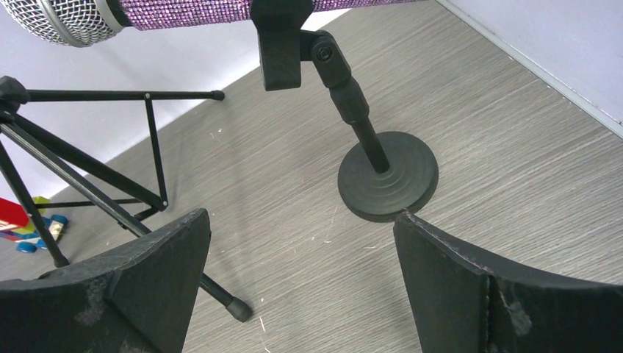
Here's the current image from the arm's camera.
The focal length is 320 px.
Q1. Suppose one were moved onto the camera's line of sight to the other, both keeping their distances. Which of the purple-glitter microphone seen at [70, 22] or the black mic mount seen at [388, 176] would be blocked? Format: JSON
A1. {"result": "the black mic mount"}

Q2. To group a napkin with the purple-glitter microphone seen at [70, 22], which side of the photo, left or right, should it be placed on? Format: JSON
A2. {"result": "left"}

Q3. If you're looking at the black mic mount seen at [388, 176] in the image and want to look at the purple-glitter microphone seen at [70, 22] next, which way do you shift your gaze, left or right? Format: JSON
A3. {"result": "left"}

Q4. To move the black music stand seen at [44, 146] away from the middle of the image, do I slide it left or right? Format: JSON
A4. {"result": "left"}

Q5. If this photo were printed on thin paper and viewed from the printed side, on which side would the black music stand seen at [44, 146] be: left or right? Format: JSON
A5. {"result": "left"}

